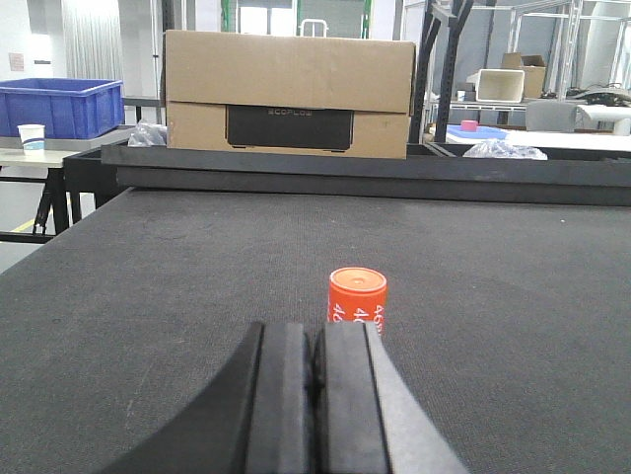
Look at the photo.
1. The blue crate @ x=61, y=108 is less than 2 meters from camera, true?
yes
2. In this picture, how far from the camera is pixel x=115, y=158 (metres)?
0.863 meters
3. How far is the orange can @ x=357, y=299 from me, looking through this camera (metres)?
0.367 meters
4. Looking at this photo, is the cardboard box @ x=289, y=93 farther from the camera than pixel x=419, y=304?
yes
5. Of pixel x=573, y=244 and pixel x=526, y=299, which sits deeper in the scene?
pixel x=573, y=244
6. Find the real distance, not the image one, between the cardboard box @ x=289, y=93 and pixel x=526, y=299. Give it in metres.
0.531 meters
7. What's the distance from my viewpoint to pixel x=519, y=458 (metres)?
0.310 meters
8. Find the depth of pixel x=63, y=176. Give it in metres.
1.193 meters
